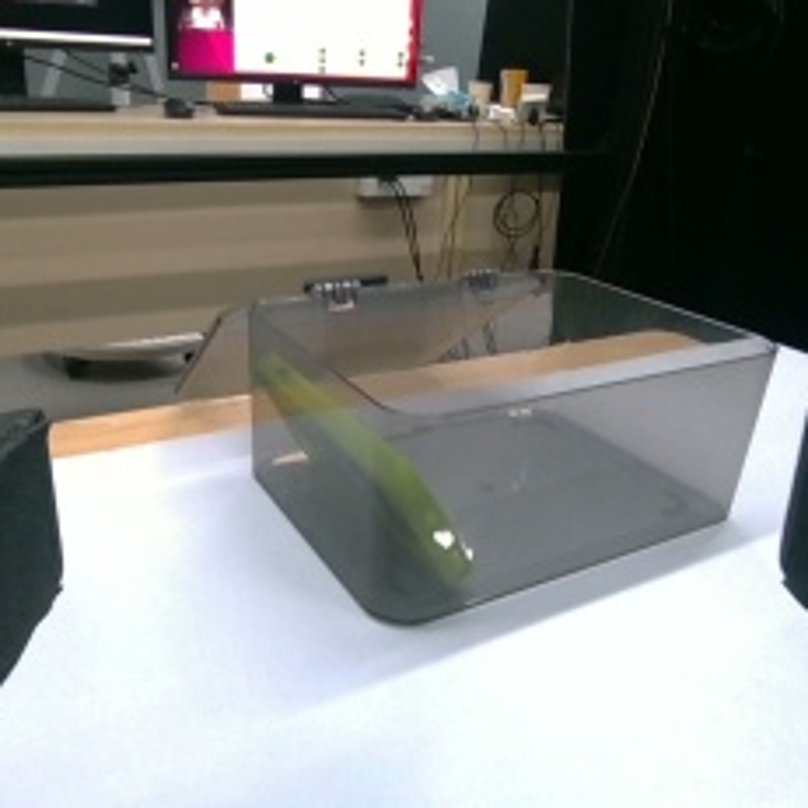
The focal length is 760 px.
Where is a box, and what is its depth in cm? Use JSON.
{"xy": [505, 414], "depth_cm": 29.6}
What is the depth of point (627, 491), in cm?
35.3
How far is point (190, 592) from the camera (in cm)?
33.5
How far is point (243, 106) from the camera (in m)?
1.741
